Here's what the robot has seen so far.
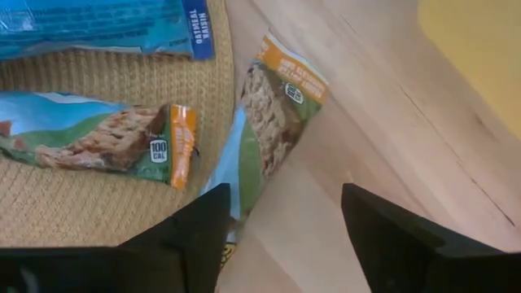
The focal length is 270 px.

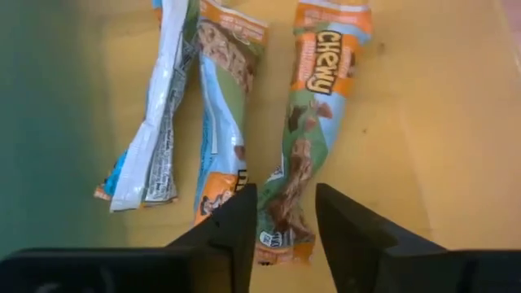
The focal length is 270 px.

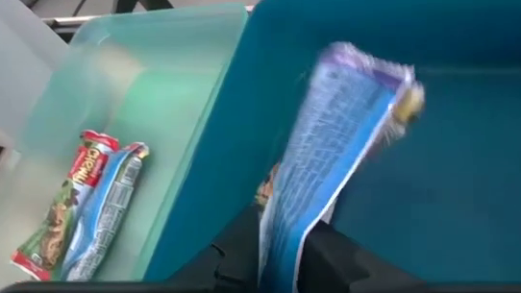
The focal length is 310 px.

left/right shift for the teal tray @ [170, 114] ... Left by 8 centimetres
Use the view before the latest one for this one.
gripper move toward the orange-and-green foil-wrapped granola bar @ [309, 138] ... Right by 1 centimetre, up by 2 centimetres, forward by 1 centimetre
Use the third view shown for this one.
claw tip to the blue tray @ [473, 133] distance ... 13 centimetres
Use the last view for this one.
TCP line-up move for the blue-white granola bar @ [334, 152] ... Right by 1 centimetre, up by 3 centimetres
